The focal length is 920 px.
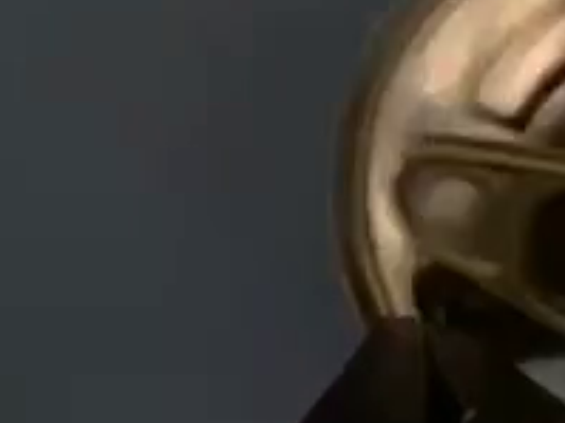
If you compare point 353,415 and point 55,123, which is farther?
point 55,123

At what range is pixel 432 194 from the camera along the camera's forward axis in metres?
0.12

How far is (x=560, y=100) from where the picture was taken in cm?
11.9

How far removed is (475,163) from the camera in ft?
0.40

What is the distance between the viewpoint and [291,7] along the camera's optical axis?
0.14 m

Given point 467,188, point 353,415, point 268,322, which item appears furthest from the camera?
point 268,322

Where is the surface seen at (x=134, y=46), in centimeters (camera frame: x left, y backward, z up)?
(2.2, -13.9, 2.5)

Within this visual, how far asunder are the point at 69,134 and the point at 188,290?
0.098 feet

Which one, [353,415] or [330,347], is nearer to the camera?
[353,415]

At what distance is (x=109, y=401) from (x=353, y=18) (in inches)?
2.79

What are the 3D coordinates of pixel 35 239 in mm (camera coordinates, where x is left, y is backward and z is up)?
(37, -144, -4)

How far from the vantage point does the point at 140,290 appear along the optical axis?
0.14 meters

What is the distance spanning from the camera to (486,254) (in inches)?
4.87

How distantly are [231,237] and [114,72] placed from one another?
3.0 centimetres

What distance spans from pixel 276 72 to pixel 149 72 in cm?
1.9

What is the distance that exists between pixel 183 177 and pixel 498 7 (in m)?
0.05

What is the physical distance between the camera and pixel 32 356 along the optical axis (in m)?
0.15

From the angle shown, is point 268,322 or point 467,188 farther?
point 268,322

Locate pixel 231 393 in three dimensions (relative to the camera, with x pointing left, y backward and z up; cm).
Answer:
(0.8, -14.7, -2.9)

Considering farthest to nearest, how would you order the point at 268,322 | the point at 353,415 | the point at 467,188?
the point at 268,322 → the point at 467,188 → the point at 353,415

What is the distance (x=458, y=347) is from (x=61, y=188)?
0.235 ft

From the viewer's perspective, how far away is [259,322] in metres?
0.14

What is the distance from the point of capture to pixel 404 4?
0.448 feet
